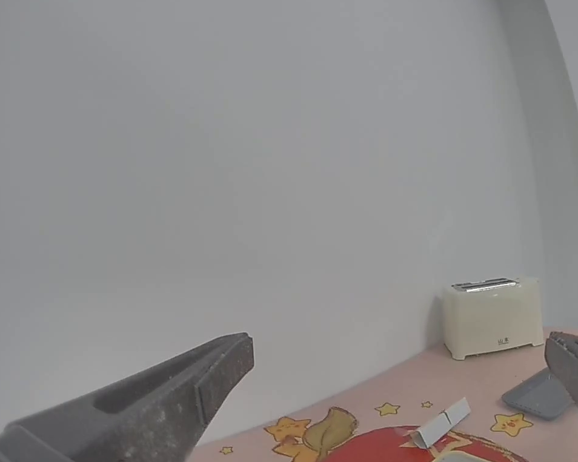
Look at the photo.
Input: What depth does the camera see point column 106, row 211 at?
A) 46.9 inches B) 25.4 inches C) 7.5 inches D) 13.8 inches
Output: D
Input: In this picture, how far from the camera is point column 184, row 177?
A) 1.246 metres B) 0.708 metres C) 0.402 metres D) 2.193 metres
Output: C
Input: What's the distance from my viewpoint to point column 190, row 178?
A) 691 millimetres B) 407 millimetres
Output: B
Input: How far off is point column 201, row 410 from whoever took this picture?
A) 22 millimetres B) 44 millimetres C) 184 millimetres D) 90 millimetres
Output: D
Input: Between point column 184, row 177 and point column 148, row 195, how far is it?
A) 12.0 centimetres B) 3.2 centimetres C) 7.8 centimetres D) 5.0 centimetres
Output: D
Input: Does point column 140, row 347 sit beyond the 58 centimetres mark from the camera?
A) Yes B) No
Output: B
